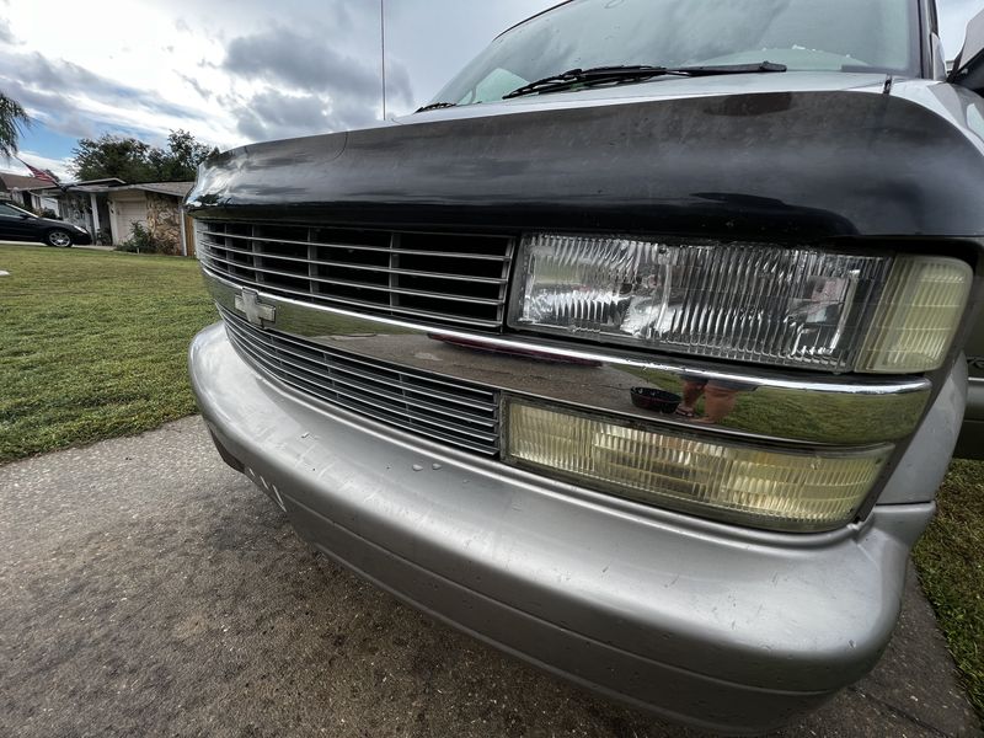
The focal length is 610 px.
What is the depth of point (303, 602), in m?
1.263
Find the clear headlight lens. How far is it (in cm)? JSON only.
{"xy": [743, 300], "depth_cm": 62.9}
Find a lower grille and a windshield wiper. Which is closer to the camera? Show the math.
Lower grille: pixel (374, 386), depth ≈ 92.5 cm
Windshield wiper: pixel (632, 76), depth ≈ 107.4 cm
Depths: 92.5 < 107.4
Closer: lower grille
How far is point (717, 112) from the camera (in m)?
0.619
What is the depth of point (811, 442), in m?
0.638
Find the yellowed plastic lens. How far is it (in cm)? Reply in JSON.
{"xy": [693, 469], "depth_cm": 68.4}
